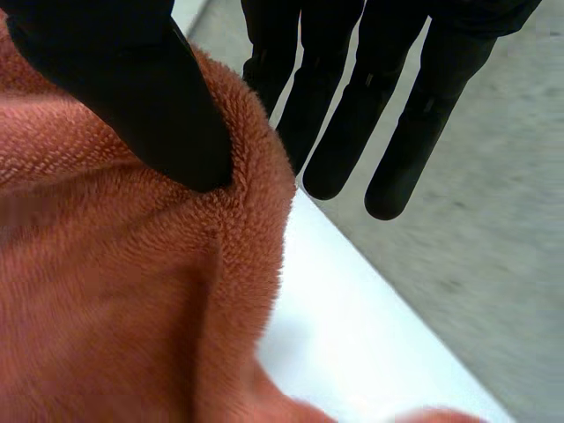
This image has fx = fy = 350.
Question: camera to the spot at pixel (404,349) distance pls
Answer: 42.5 centimeters, roughly.

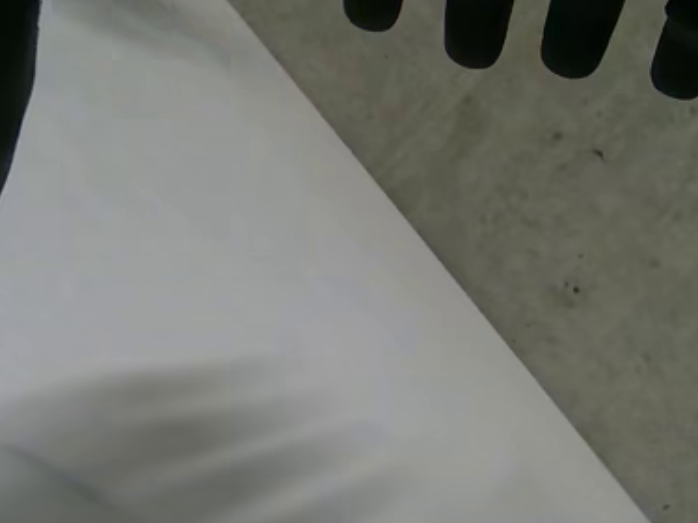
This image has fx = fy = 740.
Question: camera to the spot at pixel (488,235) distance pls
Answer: 67.9 centimeters, roughly.

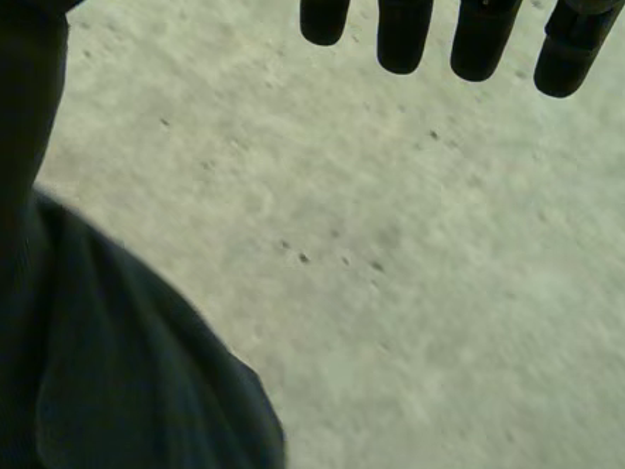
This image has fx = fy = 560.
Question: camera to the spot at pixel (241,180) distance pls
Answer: 55.6 centimeters, roughly.

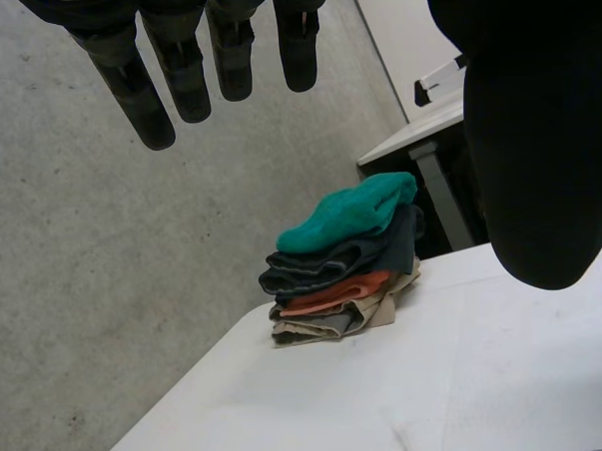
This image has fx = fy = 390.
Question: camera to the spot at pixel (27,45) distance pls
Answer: 72.3 centimeters, roughly.

